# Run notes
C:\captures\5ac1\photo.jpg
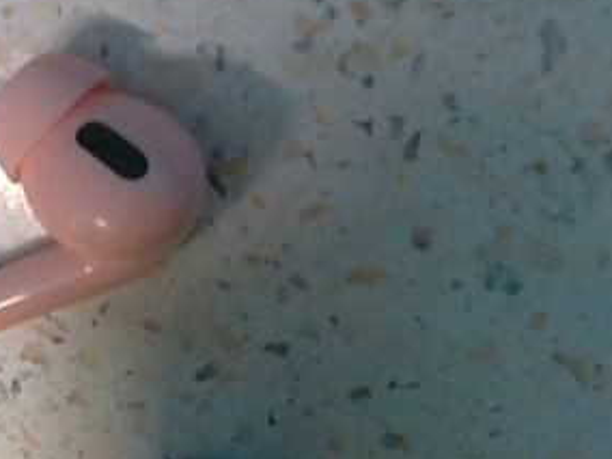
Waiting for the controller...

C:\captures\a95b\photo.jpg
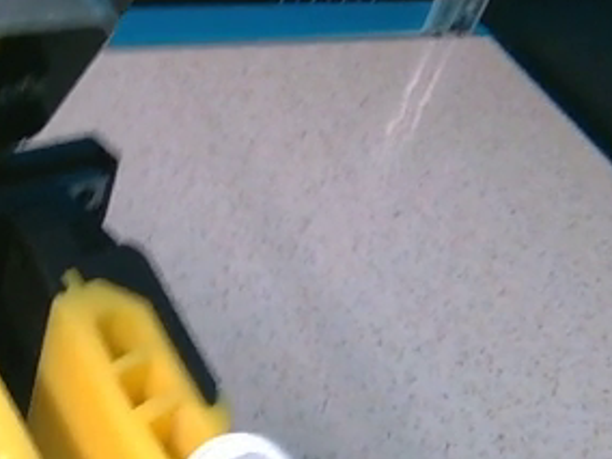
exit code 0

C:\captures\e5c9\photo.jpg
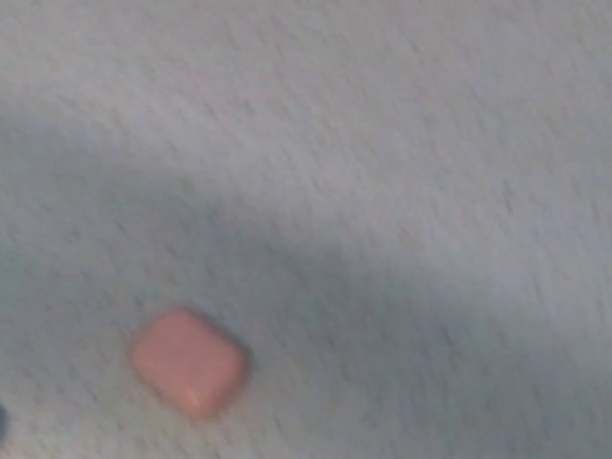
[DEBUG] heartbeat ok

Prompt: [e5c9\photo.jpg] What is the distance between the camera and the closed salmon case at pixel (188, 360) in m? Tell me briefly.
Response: Maybe 0.426 m.

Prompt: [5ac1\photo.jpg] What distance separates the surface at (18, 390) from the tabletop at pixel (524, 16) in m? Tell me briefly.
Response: approx 0.066 m

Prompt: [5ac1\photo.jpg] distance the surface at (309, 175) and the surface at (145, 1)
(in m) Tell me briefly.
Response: Looks like 0.023 m.

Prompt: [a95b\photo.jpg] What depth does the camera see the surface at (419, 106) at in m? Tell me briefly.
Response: Somewhere near 0.775 m.

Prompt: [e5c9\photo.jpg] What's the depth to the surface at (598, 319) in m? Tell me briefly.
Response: About 0.456 m.

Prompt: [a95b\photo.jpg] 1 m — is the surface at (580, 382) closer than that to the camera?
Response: Yes

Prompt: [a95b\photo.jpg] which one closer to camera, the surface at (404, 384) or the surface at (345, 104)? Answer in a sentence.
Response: The surface at (404, 384) sits closer.

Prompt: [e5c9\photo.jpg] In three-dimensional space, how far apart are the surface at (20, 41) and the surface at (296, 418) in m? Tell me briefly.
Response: About 0.360 m apart.

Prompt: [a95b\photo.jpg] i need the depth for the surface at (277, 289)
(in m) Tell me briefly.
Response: Around 0.565 m.

